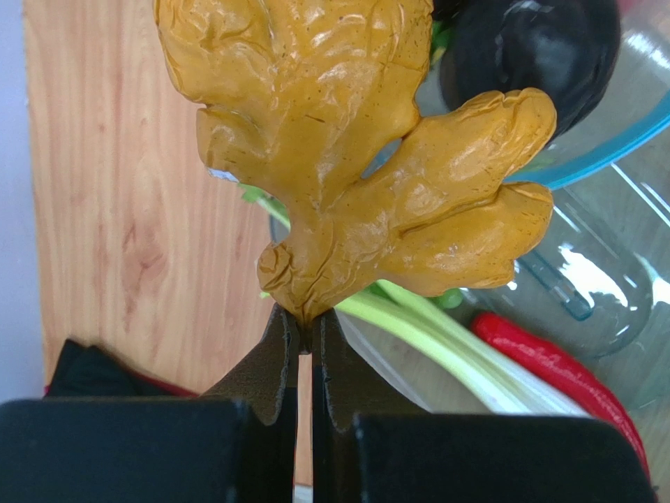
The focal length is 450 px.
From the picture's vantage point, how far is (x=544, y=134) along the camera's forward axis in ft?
0.387

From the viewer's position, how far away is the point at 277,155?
0.114 metres

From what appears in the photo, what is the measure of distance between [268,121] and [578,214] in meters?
0.296

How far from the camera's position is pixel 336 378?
0.085m

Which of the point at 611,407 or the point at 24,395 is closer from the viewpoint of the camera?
the point at 611,407

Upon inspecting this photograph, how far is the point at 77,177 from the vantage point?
46.0cm

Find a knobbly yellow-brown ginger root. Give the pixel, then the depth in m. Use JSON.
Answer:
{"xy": [350, 158], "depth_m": 0.117}

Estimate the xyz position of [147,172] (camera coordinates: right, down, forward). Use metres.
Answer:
(-0.184, -0.077, 0.434)

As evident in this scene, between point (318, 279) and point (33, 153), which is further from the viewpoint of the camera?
point (33, 153)

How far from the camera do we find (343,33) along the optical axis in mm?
105

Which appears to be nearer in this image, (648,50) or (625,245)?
(648,50)

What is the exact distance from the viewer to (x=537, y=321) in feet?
1.194

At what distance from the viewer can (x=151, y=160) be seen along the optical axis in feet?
1.407

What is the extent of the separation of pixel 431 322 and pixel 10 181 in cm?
45.0

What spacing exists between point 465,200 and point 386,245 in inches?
0.94

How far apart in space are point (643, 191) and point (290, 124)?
30.7cm

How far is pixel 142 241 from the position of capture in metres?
0.458

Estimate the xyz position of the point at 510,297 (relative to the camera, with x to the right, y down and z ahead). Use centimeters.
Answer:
(13.8, 3.7, 36.5)
